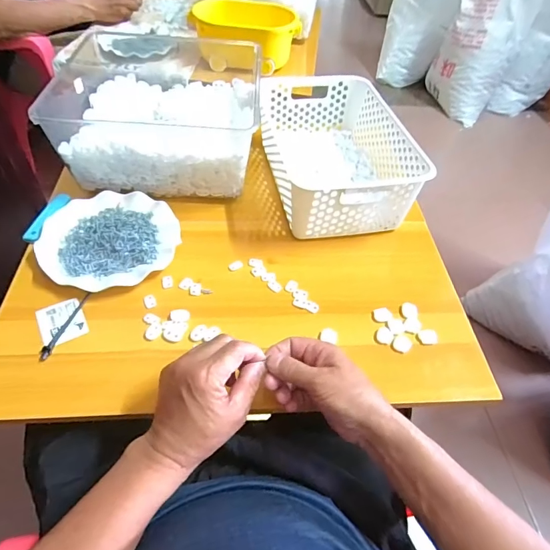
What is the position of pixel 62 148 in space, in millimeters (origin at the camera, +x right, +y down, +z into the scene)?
(-305, -182, 577)

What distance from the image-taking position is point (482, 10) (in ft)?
5.295

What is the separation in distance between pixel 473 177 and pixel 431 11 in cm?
79.4

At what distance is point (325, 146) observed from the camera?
738mm

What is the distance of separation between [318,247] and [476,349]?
25.1 cm

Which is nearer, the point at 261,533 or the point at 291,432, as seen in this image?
the point at 261,533

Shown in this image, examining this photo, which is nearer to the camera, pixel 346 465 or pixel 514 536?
pixel 514 536

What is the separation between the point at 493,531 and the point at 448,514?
0.109ft

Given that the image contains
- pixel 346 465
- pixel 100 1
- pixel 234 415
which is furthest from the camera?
pixel 100 1

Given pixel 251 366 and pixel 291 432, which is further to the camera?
pixel 291 432

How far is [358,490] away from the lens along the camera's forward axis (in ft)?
1.438

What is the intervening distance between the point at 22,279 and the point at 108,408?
9.02 inches

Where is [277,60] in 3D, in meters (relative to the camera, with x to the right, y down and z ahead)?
(0.005, -0.496, 0.927)

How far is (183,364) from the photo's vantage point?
0.361 metres

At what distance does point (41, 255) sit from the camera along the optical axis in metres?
0.533

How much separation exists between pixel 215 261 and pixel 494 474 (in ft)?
2.683

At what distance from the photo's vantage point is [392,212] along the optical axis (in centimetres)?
58.5

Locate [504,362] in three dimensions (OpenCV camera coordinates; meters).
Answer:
(0.607, 0.230, 1.060)

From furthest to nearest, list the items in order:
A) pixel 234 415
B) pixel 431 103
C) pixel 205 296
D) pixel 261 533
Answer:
pixel 431 103 > pixel 205 296 > pixel 234 415 > pixel 261 533

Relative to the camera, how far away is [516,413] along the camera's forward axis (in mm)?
983

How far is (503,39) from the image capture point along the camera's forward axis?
5.502 ft

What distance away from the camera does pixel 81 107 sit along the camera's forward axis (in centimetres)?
66.2

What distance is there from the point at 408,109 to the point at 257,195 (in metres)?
1.696
